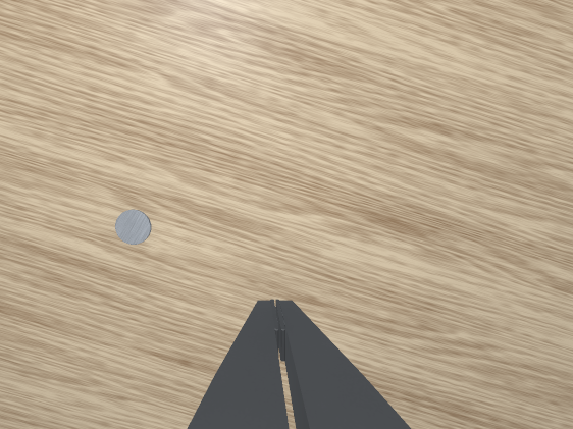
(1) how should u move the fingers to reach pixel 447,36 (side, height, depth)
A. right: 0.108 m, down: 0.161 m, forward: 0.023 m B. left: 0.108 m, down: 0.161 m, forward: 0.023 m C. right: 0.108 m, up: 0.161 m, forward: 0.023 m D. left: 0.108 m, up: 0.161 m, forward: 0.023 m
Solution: C
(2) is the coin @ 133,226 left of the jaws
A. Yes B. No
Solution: A
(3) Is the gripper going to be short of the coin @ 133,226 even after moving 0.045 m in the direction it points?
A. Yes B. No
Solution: B
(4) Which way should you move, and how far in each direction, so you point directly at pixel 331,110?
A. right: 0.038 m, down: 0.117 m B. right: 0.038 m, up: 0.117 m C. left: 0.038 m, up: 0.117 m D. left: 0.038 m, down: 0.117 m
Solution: B
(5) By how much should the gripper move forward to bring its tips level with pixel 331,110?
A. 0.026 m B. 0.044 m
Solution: A
